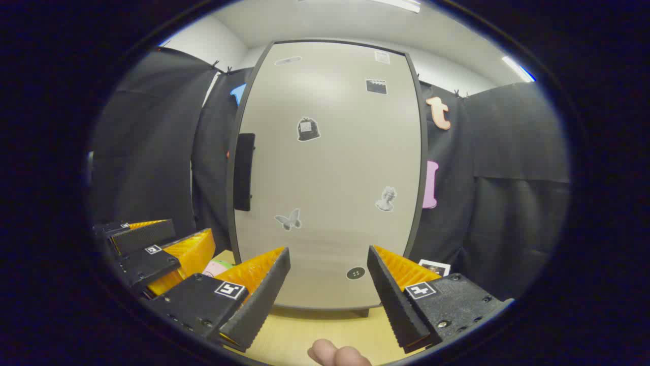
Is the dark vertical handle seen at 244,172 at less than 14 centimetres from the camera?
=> No.
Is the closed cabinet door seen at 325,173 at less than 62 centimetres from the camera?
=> Yes.
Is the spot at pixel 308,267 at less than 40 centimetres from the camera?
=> Yes.
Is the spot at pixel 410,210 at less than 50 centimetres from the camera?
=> Yes.
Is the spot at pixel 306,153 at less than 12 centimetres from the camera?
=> No.
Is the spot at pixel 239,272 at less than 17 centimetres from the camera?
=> Yes.
